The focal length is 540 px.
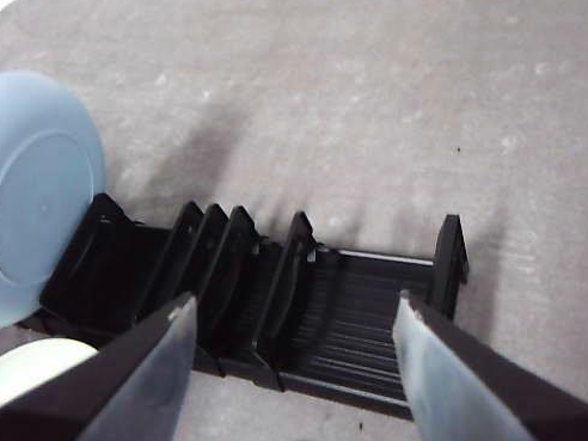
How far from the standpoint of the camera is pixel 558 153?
0.433 meters

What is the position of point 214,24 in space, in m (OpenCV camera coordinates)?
(-0.102, -0.251, 0.684)

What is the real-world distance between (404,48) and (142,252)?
0.332m

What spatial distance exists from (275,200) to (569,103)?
0.878ft

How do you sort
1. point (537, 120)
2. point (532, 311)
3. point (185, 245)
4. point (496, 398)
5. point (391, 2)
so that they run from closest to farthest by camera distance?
point (496, 398)
point (532, 311)
point (185, 245)
point (537, 120)
point (391, 2)

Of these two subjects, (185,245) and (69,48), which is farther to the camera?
(69,48)

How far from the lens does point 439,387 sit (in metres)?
0.104

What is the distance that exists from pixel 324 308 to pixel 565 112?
26.0cm

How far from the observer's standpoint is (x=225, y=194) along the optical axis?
0.530 metres

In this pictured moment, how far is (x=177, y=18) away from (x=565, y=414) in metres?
0.732

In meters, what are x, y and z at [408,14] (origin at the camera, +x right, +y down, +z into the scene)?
(0.123, -0.222, 0.575)

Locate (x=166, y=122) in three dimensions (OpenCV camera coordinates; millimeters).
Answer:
(-146, -113, 615)

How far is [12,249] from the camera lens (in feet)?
1.267

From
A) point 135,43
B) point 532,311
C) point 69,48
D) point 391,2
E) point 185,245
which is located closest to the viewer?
point 532,311

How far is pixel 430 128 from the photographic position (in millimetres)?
488

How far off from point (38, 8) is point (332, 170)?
647 millimetres

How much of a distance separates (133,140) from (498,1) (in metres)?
0.420

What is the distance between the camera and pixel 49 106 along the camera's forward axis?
1.315ft

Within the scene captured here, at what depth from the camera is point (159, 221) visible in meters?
0.540

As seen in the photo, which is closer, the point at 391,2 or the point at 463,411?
the point at 463,411

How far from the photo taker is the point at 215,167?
55.4cm

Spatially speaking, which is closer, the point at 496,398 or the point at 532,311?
the point at 496,398

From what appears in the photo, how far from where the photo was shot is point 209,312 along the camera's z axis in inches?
15.51
